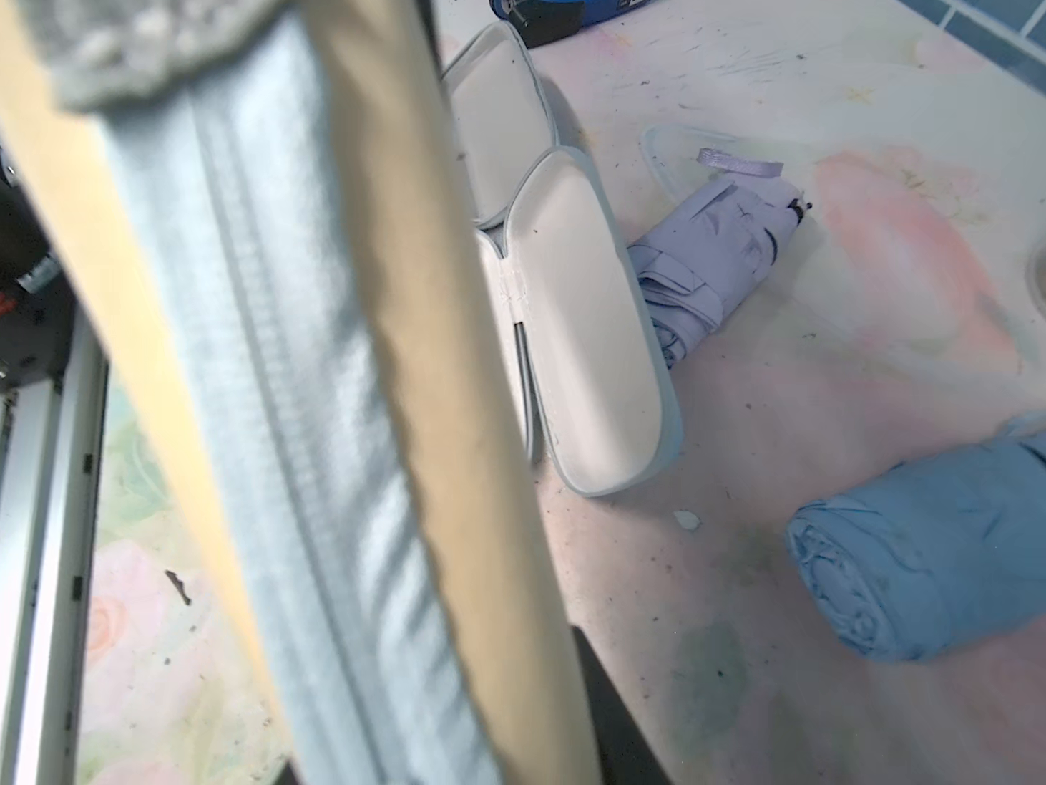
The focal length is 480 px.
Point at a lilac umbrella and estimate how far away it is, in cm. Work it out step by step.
Pixel: (712, 246)
Opposite edges: (664, 220), (754, 288)
Size in the image = sqrt((754 - 664)**2 + (288 - 220)**2) = 113 px
Real size ~ 6.3 cm
Depth = focal length * real size / size in the image = 480 * 6.3 / 113 = 26.8 cm
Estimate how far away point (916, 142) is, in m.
0.36
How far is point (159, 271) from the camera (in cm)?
4.5
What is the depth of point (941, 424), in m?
0.26
